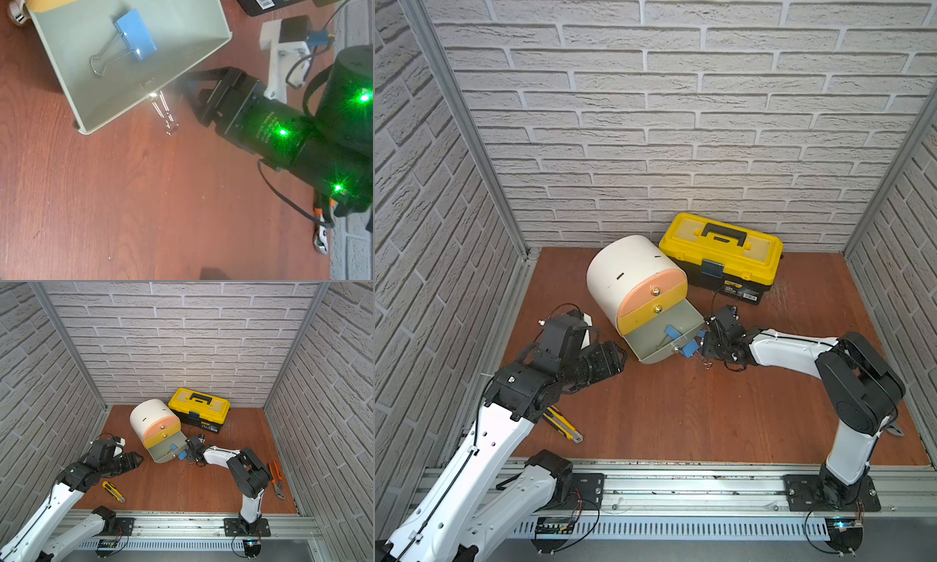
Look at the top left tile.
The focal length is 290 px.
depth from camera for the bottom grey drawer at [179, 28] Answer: 35.0 centimetres
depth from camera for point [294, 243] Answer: 66.8 centimetres
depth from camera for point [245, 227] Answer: 54.4 centimetres
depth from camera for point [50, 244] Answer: 28.2 centimetres
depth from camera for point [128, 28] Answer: 31.5 centimetres
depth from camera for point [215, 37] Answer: 34.7 centimetres
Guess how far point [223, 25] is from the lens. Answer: 34.0 centimetres
